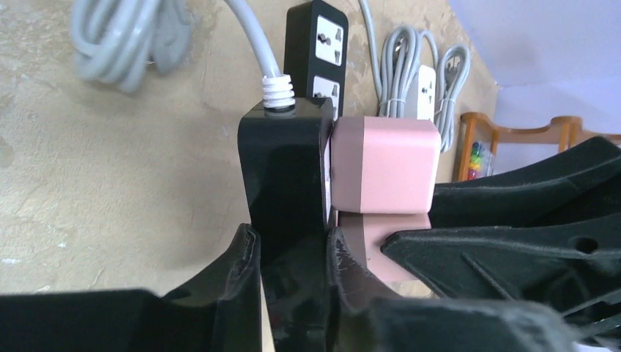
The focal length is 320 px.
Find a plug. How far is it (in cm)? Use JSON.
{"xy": [318, 25], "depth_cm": 25.9}
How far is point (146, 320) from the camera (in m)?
0.03
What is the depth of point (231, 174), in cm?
24.8
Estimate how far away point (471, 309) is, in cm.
3.3
